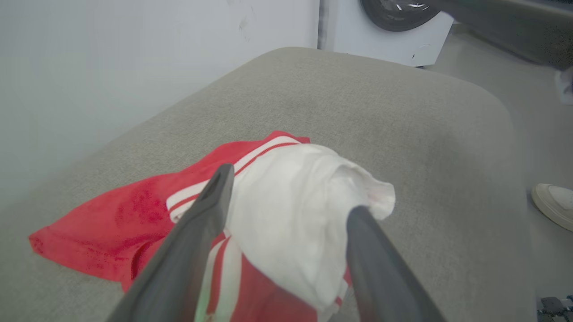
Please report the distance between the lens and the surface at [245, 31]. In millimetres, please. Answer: 622
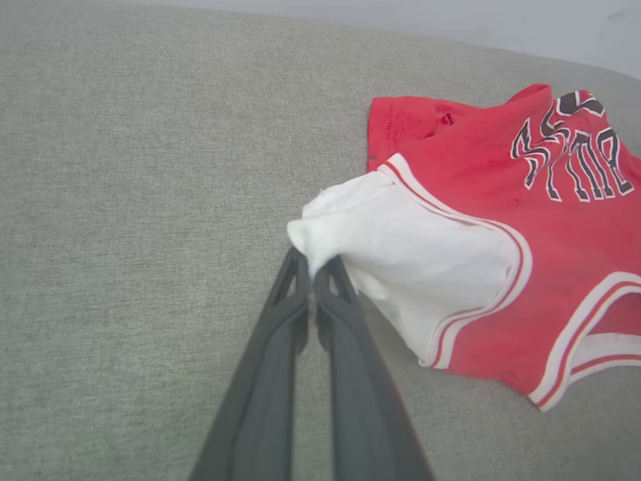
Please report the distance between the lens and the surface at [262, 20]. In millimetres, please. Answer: 323
